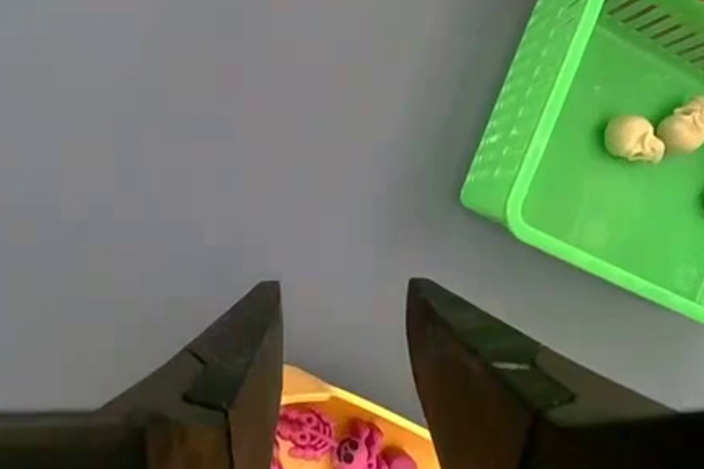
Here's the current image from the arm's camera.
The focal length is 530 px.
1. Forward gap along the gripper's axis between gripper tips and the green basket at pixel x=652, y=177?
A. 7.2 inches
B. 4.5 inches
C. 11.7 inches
B
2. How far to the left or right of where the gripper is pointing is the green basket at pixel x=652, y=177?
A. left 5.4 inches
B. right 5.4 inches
B
